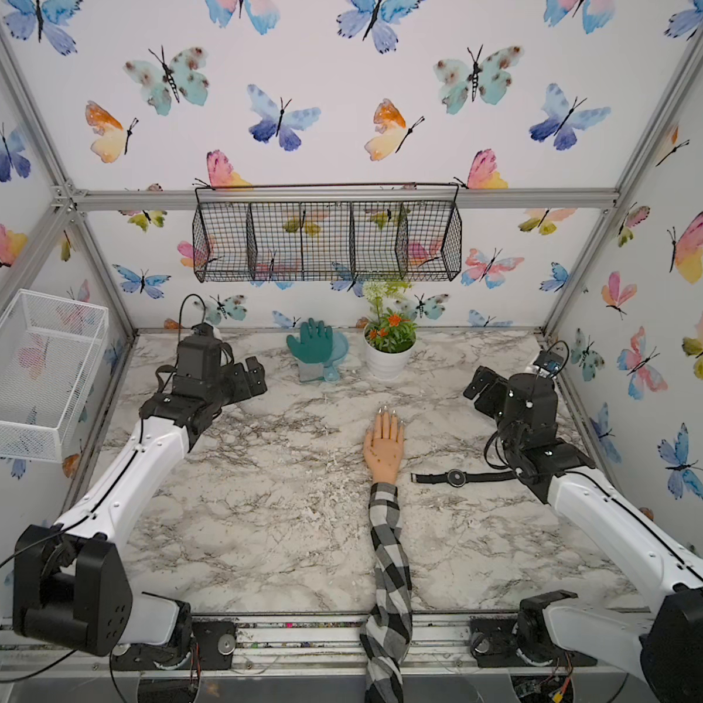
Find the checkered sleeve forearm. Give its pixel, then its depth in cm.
(386, 631), 70.7 cm
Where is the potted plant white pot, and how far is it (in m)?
(389, 340), 1.026 m
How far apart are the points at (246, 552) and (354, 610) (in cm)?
22.7
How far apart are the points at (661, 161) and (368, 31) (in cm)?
62.0
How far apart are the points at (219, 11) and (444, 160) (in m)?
0.490
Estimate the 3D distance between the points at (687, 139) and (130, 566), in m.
1.300
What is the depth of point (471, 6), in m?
0.722
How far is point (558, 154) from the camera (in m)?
0.899
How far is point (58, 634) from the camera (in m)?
0.424
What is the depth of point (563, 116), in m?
0.852
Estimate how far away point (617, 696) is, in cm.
70.2
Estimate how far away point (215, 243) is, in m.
1.011
